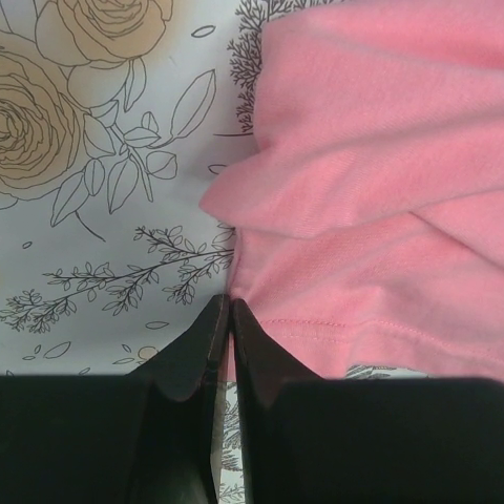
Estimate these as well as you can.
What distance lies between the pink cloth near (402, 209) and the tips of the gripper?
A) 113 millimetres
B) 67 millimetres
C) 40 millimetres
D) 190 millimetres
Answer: B
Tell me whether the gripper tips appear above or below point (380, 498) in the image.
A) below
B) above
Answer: B
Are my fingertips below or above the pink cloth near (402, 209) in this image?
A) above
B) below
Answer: B
